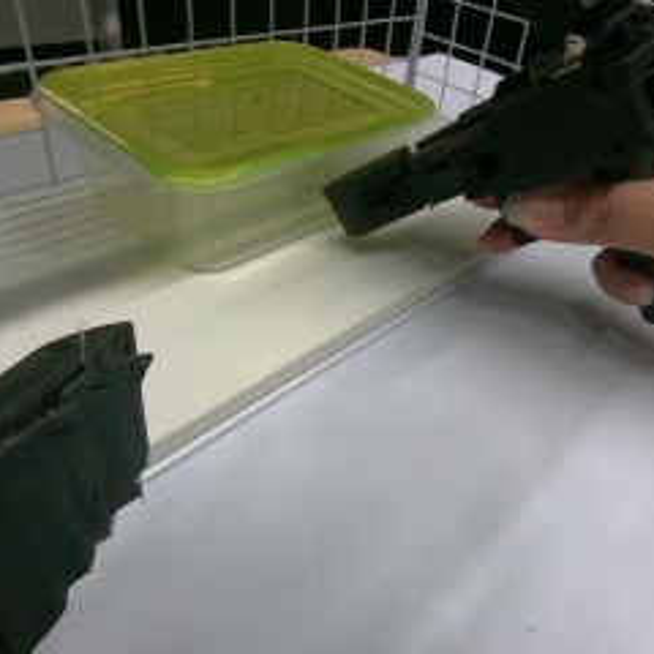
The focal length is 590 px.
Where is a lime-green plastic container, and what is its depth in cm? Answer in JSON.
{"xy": [216, 132], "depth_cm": 30.2}
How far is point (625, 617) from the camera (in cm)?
16.9
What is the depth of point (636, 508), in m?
0.199
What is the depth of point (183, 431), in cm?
18.1
